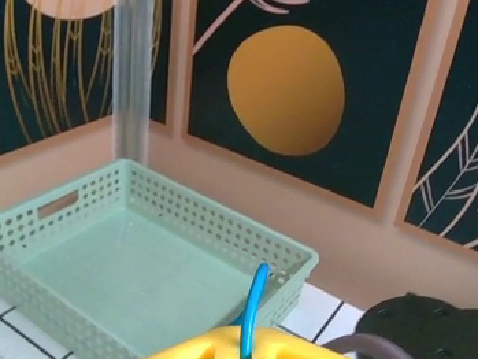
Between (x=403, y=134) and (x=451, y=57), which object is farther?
(x=403, y=134)

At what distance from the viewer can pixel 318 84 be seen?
0.69 m

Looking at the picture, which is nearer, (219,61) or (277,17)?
(277,17)

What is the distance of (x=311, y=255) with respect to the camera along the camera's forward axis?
652 millimetres

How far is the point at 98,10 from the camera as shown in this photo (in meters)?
0.75

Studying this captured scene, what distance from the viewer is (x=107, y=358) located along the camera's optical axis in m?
0.54

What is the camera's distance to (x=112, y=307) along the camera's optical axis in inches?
25.53

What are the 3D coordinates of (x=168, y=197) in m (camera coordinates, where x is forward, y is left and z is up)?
(0.771, 0.099, -0.026)

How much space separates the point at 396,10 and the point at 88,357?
50.0 centimetres

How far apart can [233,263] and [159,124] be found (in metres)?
0.27

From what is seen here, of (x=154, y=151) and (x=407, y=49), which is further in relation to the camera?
(x=154, y=151)

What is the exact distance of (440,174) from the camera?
0.64m

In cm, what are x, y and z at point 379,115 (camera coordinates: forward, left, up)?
(65.8, -17.2, 7.8)

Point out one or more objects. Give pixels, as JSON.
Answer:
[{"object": "blue cable", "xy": [255, 296]}]

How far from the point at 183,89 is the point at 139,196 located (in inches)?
6.82

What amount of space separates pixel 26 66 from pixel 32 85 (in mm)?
28

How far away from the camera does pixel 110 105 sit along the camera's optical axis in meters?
0.85

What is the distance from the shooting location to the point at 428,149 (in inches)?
25.18
